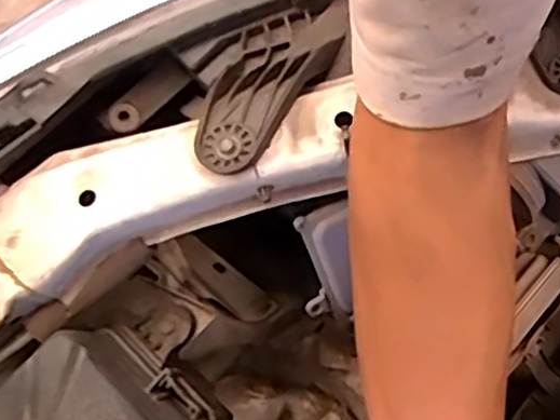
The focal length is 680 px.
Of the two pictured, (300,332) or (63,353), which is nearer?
(63,353)

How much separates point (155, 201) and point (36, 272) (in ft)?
0.24

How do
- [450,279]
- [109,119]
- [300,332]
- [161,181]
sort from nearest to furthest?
1. [450,279]
2. [161,181]
3. [109,119]
4. [300,332]

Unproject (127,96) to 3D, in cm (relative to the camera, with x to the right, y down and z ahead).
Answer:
(-8.6, -6.8, 42.7)

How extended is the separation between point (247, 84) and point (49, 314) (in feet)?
0.55

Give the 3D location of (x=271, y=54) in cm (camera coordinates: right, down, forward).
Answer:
(-0.4, -9.2, 40.4)

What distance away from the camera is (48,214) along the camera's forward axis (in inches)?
15.72

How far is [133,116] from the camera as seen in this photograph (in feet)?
1.41

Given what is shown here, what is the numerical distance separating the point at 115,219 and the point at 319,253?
110 mm

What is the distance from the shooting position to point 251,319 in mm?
575

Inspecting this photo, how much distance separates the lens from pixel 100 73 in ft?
1.32

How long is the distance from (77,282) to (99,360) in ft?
0.15

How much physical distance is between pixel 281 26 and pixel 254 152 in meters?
0.10

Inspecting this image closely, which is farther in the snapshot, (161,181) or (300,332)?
(300,332)

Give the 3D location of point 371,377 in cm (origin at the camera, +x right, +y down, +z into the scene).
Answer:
(4.0, 7.1, 29.5)

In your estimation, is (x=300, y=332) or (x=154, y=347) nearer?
(x=154, y=347)

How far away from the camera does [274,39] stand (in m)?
0.41

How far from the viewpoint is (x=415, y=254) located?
10.82 inches

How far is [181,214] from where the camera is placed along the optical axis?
390 millimetres

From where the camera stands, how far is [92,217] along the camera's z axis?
0.39m

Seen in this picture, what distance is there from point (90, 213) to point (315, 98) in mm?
133

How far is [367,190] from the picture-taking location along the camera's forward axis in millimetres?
279

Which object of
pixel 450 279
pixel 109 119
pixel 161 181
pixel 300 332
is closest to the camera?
pixel 450 279
